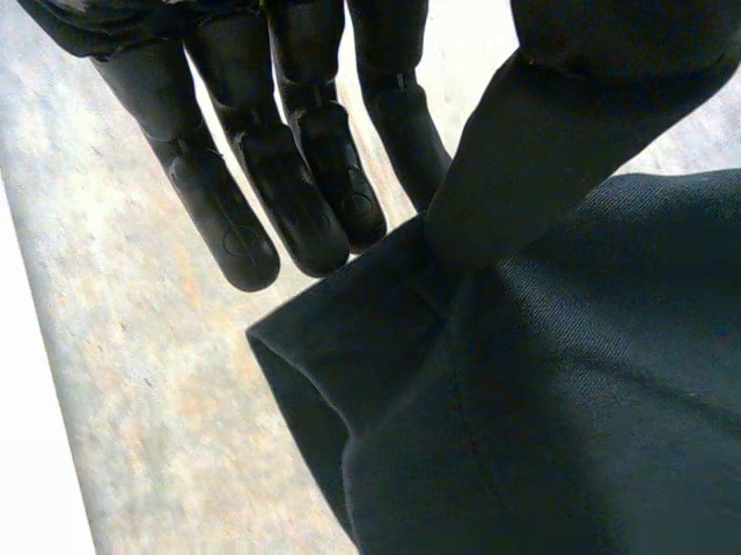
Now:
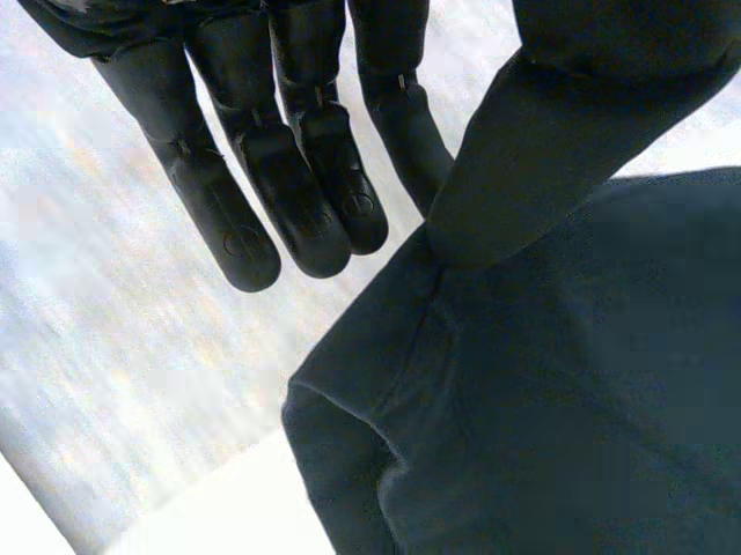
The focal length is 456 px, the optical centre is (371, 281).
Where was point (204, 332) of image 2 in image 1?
[305, 537]
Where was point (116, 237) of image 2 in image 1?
[253, 438]
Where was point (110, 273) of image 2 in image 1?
[241, 468]
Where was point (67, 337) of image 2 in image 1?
[193, 519]
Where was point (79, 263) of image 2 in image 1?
[219, 455]
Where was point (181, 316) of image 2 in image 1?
[289, 518]
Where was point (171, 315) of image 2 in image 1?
[282, 516]
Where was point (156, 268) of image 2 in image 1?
[279, 471]
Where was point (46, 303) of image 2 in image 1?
[185, 486]
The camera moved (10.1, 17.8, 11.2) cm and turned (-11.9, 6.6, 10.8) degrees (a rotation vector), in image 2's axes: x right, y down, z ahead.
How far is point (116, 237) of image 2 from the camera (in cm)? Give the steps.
Same point in image 1: (253, 438)
Lens distortion: small
With the camera's turn undone = (253, 438) rotated by (11.9, -6.6, -10.8) degrees = (226, 365)
Parallax in y = 365 - 237 = 128 px
Pixels from centre = 365 - 281 = 84 px
Depth = (focal length * move down - pixels from centre * move ahead) / parallax = (456 * 17.8 - 84 * 11.2) / 128 = (8116.8 - 940.8) / 128 = 7176 / 128 = 56.1 cm
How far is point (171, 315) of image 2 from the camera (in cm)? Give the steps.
Same point in image 1: (282, 516)
Lens distortion: small
With the camera's turn undone = (282, 516) rotated by (11.9, -6.6, -10.8) degrees = (271, 427)
Parallax in y = 427 - 315 = 112 px
Pixels from centre = 427 - 281 = 146 px
Depth = (focal length * move down - pixels from centre * move ahead) / parallax = (456 * 17.8 - 146 * 11.2) / 112 = (8116.8 - 1635.2) / 112 = 6481.6 / 112 = 57.9 cm
